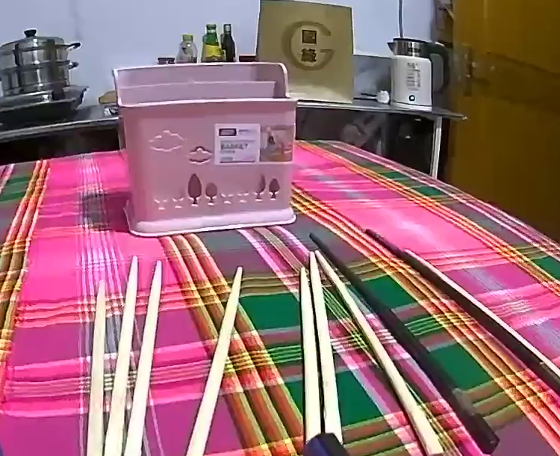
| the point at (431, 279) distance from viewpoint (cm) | 32.4 |
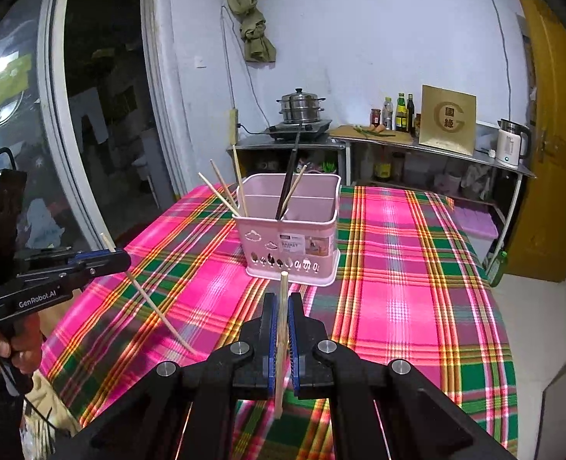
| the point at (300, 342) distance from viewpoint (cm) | 8.3 |
